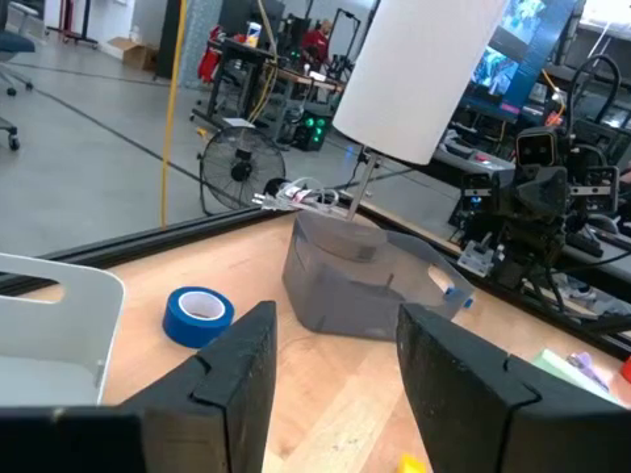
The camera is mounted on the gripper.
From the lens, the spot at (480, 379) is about 6.8 cm away.
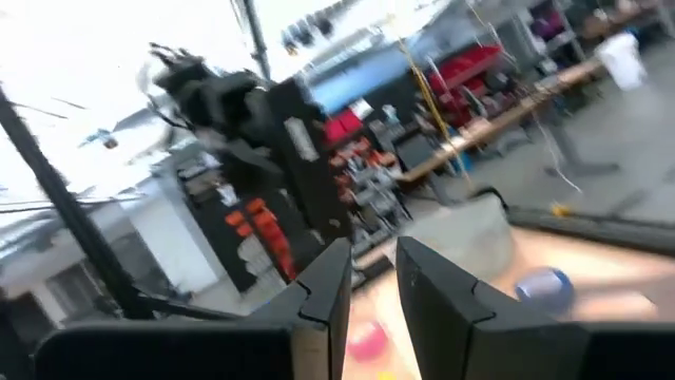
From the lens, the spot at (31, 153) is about 62.6 cm away.
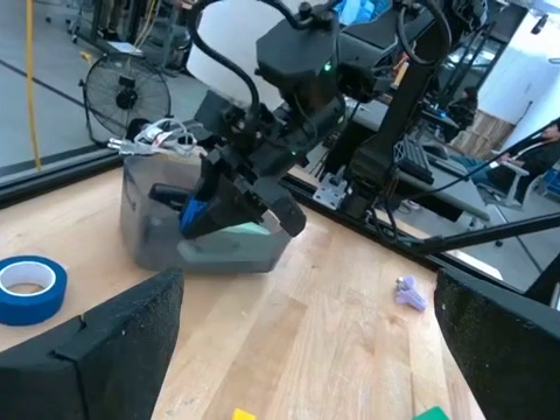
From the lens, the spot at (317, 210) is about 72.4 cm away.
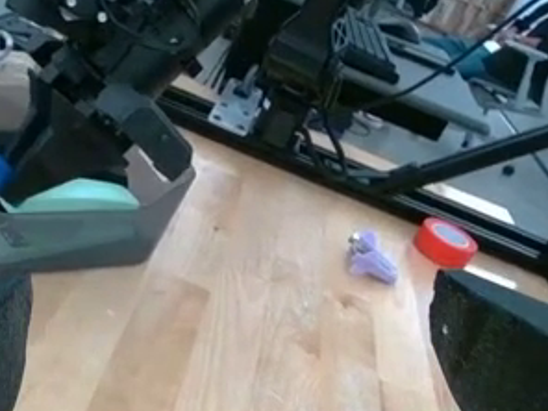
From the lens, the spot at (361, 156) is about 82.5 cm away.
